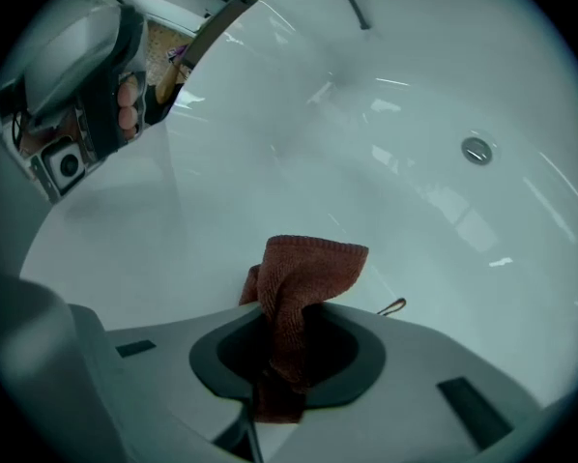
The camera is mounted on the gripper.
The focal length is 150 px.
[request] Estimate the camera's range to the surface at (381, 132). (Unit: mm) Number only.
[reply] 260
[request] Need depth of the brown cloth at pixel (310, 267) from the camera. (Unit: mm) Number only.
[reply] 88
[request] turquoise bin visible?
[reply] No
